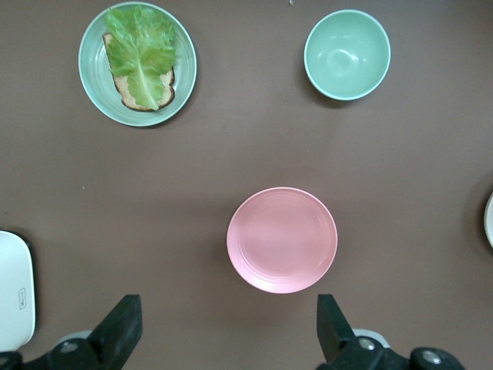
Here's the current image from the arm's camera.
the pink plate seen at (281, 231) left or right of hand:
Right
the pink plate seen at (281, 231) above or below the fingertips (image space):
Above
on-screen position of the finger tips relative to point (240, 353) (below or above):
Above
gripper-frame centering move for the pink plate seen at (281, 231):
Right: 0.070 meters, down: 0.053 meters
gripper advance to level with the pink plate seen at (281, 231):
0.390 meters
